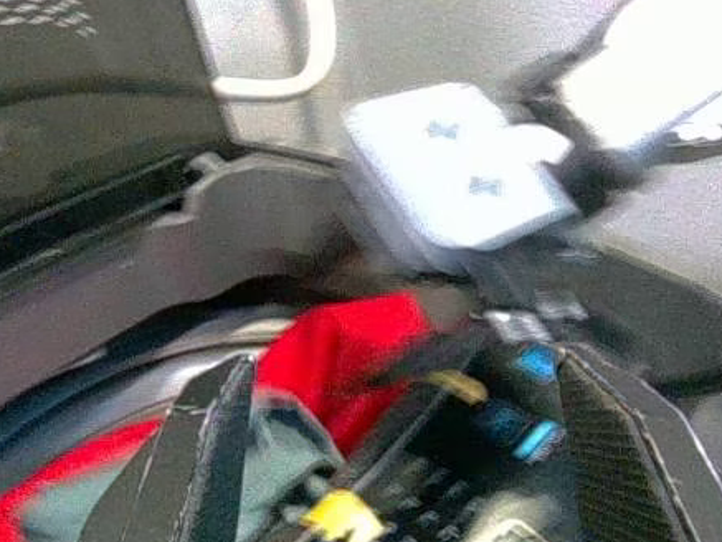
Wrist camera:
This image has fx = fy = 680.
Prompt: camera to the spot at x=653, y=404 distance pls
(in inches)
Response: 3.5 inches

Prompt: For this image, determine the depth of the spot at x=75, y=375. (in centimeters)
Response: 48.8 centimeters

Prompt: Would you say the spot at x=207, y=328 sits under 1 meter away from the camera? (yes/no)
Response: yes

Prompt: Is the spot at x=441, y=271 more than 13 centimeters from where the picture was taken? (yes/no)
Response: yes

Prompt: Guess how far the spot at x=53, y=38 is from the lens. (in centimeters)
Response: 42.8 centimeters

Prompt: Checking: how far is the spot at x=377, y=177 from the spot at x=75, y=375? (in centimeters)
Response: 38.0 centimeters

